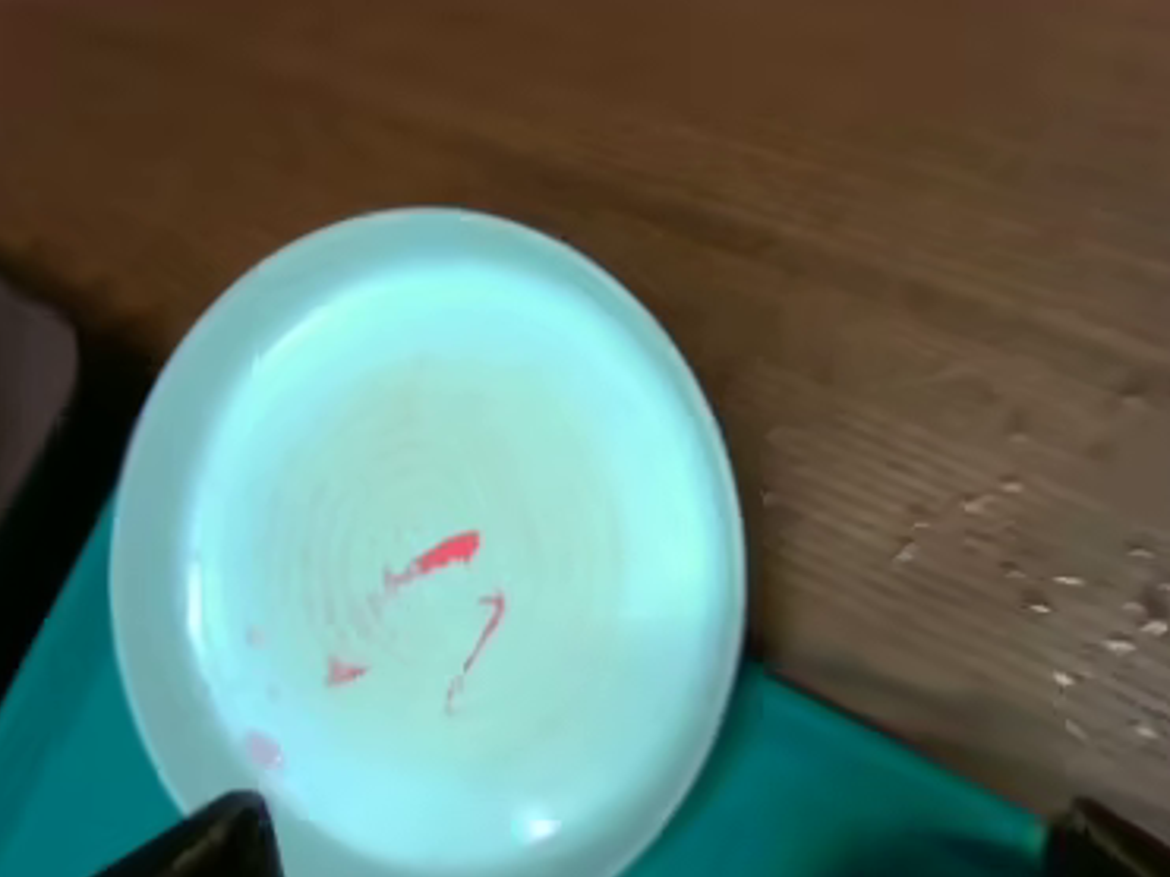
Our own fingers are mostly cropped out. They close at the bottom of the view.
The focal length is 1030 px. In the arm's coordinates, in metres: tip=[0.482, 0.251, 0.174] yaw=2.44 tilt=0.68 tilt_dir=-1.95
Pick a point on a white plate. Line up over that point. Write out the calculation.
White plate: at (427, 563)
Going straight down, the gripper lands at: (822, 755)
Gap right in the picture ≈ -0.104 m
Gap up in the picture ≈ 0.050 m
Picture right, in the arm's axes = (cos(yaw), sin(yaw)) = (cos(2.44), sin(2.44)) = (-0.764, 0.645)
Picture up, in the arm's axes = (-sin(yaw), cos(yaw)) = (-0.645, -0.764)
Move = gap right × picture right + gap up × picture up = -0.104 × (-0.764, 0.645) + 0.050 × (-0.645, -0.764) = (0.047, -0.105) m
Goal = tip + move = (0.482, 0.251) + (0.047, -0.105) = (0.529, 0.146) m
Distance to move = √(0.047² + (-0.105)²) = 0.115 m
Lined up to begin with (within 0.02 m)? 0.115 ≥ 0.02, so no
